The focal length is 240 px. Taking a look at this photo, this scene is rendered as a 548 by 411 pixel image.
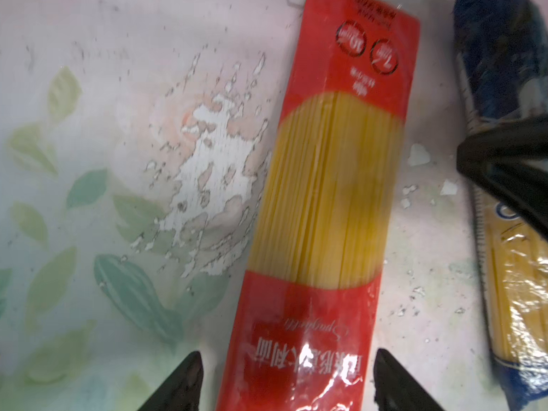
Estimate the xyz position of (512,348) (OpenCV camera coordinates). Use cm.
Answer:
(16.6, 9.3, 14.9)

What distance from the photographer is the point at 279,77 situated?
0.171 metres

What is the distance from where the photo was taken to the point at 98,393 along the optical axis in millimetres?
131

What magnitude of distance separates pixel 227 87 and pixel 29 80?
0.109 m

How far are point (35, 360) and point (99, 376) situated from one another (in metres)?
0.033

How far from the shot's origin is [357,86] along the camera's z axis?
14.7 cm

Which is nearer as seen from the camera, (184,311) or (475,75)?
(184,311)

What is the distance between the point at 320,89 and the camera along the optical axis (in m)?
0.143

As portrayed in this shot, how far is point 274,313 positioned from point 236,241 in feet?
0.162

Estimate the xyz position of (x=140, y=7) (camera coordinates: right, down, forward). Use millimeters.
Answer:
(-84, -117, 163)

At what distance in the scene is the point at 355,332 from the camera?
0.419 feet

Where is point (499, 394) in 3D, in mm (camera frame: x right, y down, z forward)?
(174, 136, 164)

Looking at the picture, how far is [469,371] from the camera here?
163 millimetres

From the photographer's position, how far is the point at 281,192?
13.4 centimetres

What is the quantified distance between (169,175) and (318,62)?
11.1 centimetres

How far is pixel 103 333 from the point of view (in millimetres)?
135

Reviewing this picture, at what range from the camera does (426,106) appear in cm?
18.5

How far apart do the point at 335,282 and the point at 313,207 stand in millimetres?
40

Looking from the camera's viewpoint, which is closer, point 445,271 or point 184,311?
point 184,311

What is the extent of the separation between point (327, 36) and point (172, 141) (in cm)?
11.4

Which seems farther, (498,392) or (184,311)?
(498,392)
